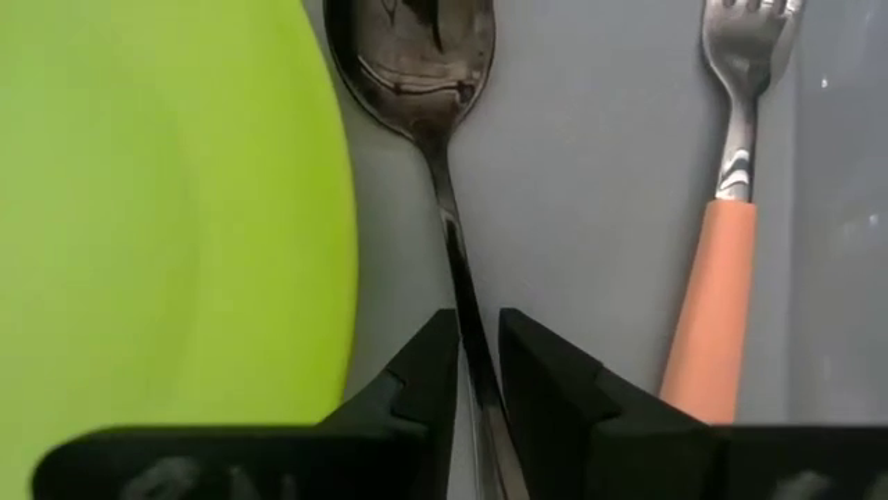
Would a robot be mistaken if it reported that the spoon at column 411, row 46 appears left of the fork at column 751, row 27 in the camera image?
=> no
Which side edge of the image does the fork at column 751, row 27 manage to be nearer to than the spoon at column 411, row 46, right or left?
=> right
